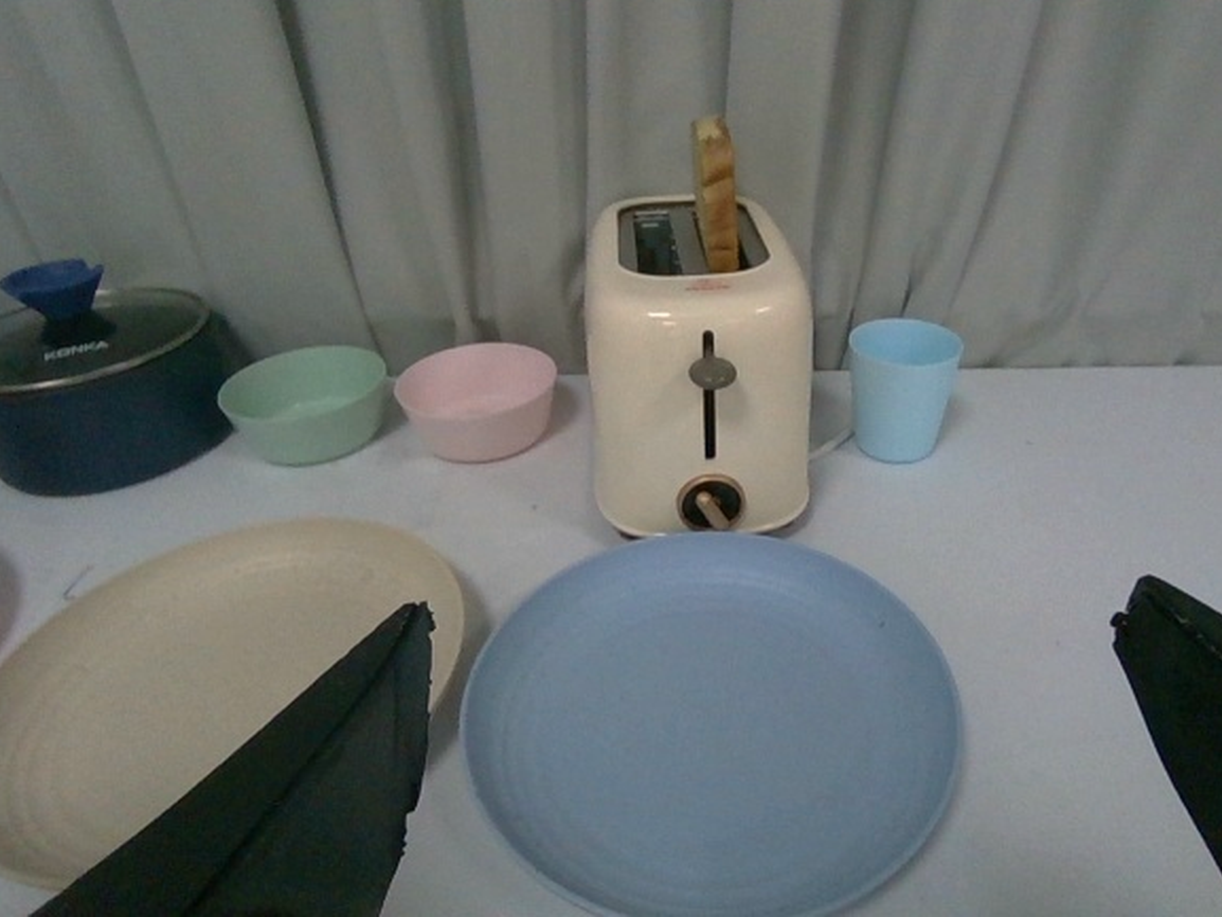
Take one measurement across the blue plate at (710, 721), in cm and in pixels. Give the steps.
Real size ≈ 21.9 cm
Edges: (462, 725), (958, 725)
Apparent size = 958 − 462 = 496 px
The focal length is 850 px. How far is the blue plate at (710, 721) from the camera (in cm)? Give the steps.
Depth = focal length × real size / apparent size = 850 × 21.9 / 496 = 37.5 cm
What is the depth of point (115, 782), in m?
0.373
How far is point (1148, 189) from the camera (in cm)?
60.9
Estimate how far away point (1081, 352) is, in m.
0.697
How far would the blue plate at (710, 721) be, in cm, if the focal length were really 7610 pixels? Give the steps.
Depth = focal length × real size / apparent size = 7610 × 21.9 / 496 = 336.0 cm
